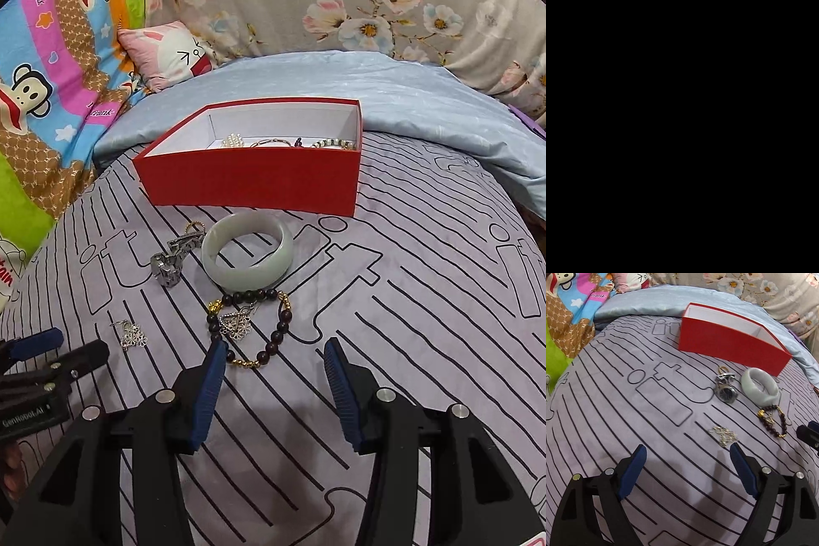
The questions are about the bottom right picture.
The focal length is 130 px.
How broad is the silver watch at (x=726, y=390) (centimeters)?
2.7 cm.
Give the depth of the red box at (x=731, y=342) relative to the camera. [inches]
7.5 in.
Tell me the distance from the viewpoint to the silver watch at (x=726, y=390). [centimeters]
16.4 cm.
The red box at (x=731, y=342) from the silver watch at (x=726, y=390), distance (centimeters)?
9.7 cm.
